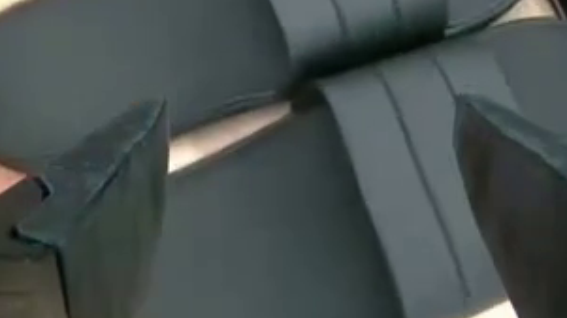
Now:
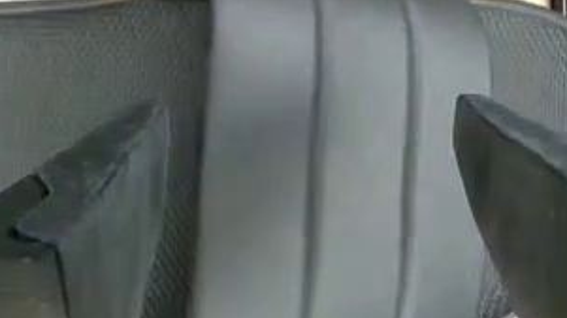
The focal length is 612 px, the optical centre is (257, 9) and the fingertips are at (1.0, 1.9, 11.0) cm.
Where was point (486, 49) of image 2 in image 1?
[498, 67]
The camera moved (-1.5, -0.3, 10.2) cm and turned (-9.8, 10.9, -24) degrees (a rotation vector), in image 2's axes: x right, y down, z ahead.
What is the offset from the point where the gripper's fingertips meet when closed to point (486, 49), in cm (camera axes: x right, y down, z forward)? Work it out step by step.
Same point in image 1: (498, 67)
Lens distortion: small
Corrected for the turn = (498, 67) rotated by (9.8, -10.9, 24) degrees = (352, 29)
Parallax in x = 352 - 486 = -134 px
Pixels from centre = 352 - 257 = 95 px
Depth = (focal length * move right - pixels from centre * move ahead) / parallax = (612 * (-1.5) - 95 * 10.2) / (-134) = (-918 - 969) / (-134) = -1887 / (-134) = 14.1 cm
Right of the camera = (x - centre x) * depth / focal length = (486 - 257) * 14.1 / 612 = 5.3 cm
Down from the camera = (y - centre y) * depth / focal length = (49 - 9) * 14.1 / 612 = 0.9 cm
Offset = (right, down, depth) - fingertips = (5.3, 0.9, 14.1) - (1.0, 1.9, 11.0) = (4.3, -1.0, 3.1) cm
Between the fingers? no
